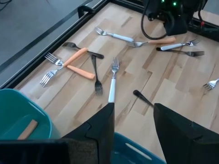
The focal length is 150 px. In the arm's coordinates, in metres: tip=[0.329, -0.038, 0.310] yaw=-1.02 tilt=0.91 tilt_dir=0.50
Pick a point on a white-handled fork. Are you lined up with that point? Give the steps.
White-handled fork: at (112, 84)
Where the gripper would land if it went straight down: (118, 157)
Gap right in the picture: about -0.024 m
Gap up in the picture: about 0.212 m
Picture right, in the arm's axes = (cos(yaw), sin(yaw)) = (cos(-1.02), sin(-1.02)) = (0.523, -0.852)
Picture up, in the arm's axes = (-sin(yaw), cos(yaw)) = (0.852, 0.523)
Move = gap right * picture right + gap up * picture up = -0.024 * (0.523, -0.852) + 0.212 * (0.852, 0.523) = (0.168, 0.131) m
New position = tip + move = (0.329, -0.038) + (0.168, 0.131) = (0.497, 0.093) m
Length of the move = sqrt(0.168^2 + 0.131^2) = 0.213 m
Lined up (within 0.02 m)? 0.213 >= 0.02, so no
